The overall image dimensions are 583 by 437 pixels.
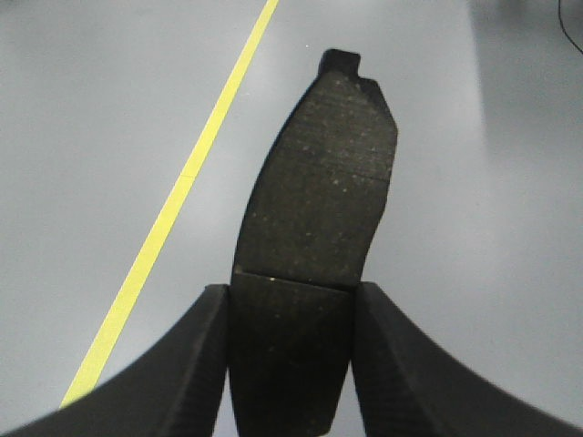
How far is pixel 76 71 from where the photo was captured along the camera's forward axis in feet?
6.235

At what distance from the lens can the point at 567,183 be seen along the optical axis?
154.3 centimetres

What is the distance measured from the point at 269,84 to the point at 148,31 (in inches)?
27.87

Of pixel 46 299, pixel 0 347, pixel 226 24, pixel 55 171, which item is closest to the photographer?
pixel 0 347

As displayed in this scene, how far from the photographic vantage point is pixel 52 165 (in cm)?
153.0

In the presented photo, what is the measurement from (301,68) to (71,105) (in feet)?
3.079

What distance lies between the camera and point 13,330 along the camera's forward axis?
44.50 inches

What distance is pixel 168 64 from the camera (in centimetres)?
195.6

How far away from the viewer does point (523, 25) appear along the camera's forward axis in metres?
2.282

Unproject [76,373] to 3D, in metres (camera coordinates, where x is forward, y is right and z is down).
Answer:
(1.068, -0.504, 0.398)

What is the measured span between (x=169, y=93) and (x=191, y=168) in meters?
0.459

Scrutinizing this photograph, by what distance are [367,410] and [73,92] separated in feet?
6.490

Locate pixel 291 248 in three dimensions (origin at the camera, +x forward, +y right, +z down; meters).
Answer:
(0.126, 0.000, 0.012)

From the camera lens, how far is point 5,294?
119.7 centimetres

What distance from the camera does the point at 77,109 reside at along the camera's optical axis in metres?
1.730

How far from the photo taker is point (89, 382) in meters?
1.035

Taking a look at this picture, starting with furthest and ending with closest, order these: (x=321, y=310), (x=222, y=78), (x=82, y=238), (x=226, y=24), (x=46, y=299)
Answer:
(x=226, y=24), (x=222, y=78), (x=82, y=238), (x=46, y=299), (x=321, y=310)

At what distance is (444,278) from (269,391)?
1.234 metres

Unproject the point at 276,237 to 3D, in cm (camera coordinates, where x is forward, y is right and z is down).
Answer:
(12.6, -0.4, 0.9)

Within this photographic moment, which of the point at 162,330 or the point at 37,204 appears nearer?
the point at 162,330

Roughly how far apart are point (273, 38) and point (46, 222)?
130.3 cm

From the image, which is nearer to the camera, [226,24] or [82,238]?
[82,238]

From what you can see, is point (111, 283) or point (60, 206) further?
point (60, 206)
